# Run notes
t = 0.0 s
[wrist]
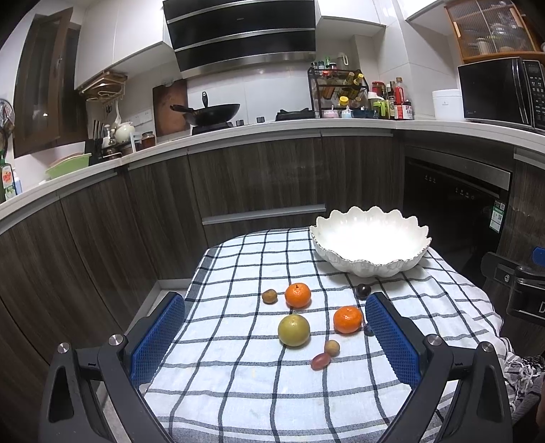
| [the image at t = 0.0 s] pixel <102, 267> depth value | 0.709 meters |
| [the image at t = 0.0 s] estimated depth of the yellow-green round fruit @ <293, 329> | 0.275 meters |
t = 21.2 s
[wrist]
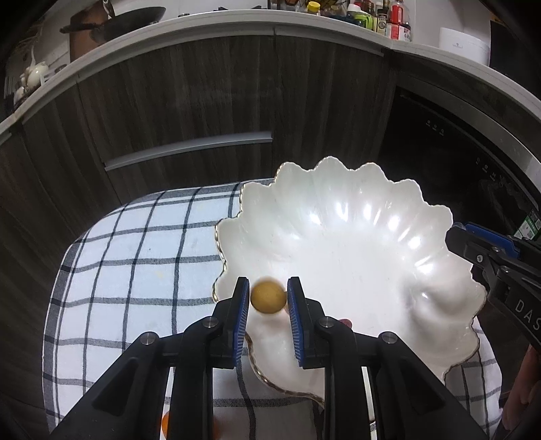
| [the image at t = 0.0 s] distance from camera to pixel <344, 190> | 0.972 meters |
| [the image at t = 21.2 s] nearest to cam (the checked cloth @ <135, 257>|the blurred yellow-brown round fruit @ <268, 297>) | the blurred yellow-brown round fruit |
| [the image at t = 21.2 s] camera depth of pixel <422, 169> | 0.471 meters |
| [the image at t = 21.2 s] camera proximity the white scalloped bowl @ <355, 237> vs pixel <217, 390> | pixel <217, 390> |
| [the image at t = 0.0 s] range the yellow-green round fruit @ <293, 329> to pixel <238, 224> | 0.788 meters |
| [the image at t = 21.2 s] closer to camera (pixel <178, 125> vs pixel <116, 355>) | pixel <116, 355> |
